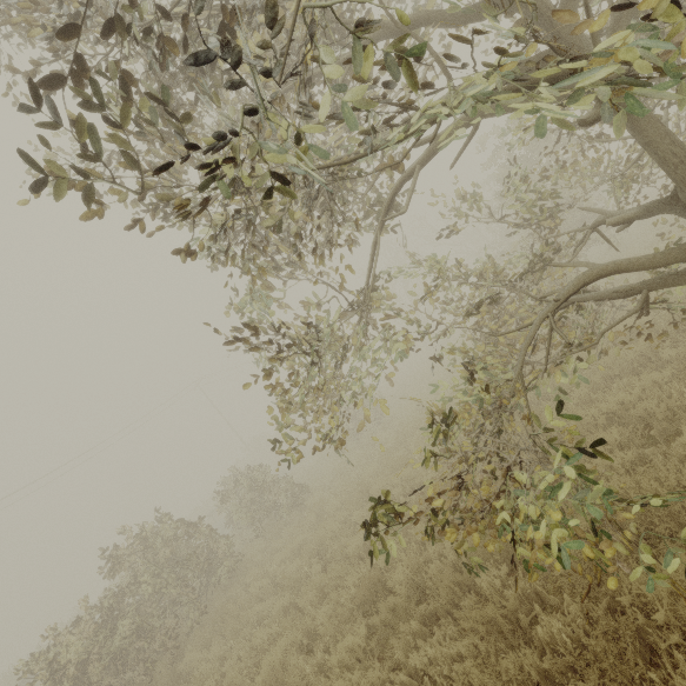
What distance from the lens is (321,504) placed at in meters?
12.2

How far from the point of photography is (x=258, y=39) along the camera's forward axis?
10.5ft

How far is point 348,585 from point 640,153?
8.02m

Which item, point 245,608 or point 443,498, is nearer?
point 443,498

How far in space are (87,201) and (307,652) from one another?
7737mm

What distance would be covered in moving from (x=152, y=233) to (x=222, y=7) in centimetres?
148

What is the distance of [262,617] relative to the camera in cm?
829

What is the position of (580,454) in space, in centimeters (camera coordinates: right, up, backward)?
(143, -68, -219)

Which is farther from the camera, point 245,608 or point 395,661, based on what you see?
point 245,608

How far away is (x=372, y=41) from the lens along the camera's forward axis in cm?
142

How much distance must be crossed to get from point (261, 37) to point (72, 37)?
1579 mm

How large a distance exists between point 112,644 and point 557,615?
34.9 feet

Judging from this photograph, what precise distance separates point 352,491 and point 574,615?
8451 mm

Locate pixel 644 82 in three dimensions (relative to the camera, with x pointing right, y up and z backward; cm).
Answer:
(110, 94, -137)

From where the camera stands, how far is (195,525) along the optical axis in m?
11.8

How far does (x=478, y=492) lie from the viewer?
324 centimetres

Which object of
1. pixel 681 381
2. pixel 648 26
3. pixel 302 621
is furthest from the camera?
pixel 302 621

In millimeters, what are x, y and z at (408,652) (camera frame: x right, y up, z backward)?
(863, -4037, -4733)

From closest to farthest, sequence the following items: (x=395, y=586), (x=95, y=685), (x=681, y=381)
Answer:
(x=395, y=586), (x=681, y=381), (x=95, y=685)

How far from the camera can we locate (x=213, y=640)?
29.6 feet

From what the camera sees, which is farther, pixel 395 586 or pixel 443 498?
pixel 395 586

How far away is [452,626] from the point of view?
15.3 feet
